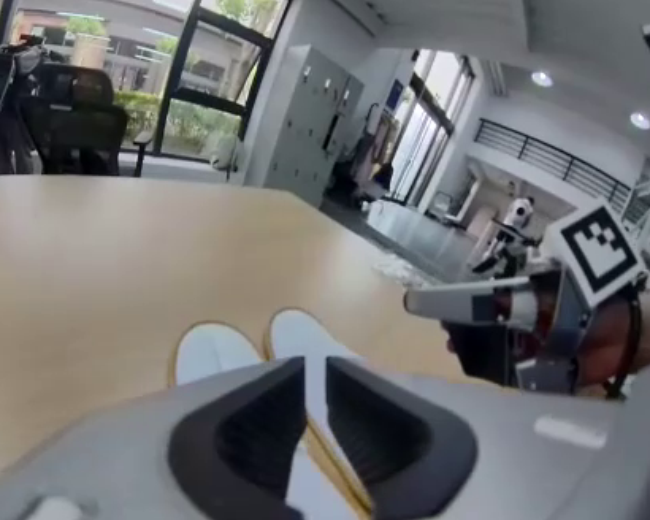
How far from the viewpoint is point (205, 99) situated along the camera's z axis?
1.923 meters

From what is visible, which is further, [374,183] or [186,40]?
[374,183]

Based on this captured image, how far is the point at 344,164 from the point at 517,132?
17.818 ft

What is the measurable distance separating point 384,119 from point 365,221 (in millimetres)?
1461

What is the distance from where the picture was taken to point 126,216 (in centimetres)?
37.0

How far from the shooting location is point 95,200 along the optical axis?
363 millimetres

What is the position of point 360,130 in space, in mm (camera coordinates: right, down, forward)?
(532, -1830, 3102)

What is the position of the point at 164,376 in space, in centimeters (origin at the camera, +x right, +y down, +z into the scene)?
(-15.1, 11.6, 19.0)

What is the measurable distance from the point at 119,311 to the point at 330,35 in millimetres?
3203

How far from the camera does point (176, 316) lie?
25.8 centimetres

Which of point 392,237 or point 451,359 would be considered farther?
point 392,237

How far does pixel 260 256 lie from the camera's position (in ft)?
1.505

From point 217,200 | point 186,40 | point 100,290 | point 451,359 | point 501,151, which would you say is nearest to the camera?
point 100,290

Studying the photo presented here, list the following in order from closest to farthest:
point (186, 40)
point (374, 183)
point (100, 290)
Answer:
point (100, 290) → point (186, 40) → point (374, 183)

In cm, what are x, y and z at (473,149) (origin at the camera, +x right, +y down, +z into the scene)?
(419.9, -299.2, 574.4)

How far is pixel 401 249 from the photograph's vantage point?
8.836ft

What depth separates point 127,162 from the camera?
1608mm

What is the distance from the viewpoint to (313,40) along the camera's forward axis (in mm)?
1980

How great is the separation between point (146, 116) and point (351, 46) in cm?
249.1

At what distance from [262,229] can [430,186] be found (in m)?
6.379

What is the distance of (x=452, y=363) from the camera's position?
1.263 ft

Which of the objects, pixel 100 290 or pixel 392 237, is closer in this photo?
pixel 100 290

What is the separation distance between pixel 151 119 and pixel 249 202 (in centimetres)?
207.5
